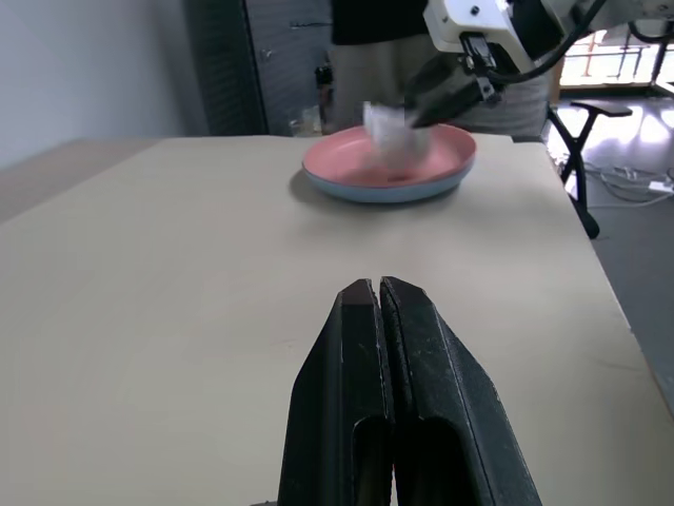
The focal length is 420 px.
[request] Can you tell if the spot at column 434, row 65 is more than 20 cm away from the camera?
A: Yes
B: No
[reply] A
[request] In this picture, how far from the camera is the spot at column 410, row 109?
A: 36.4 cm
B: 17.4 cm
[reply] A
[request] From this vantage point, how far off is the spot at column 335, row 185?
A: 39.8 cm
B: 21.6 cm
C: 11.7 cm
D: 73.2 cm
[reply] A
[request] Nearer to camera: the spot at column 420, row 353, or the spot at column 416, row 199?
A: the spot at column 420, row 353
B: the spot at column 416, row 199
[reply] A
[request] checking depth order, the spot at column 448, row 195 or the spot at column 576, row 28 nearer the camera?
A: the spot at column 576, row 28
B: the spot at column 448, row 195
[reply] A
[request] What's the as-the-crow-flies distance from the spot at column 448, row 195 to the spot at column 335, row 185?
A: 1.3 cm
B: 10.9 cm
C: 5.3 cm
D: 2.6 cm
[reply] B
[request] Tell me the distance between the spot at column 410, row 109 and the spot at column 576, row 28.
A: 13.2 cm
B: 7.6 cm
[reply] A
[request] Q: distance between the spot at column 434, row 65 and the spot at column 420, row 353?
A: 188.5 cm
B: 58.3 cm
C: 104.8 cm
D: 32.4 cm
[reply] D
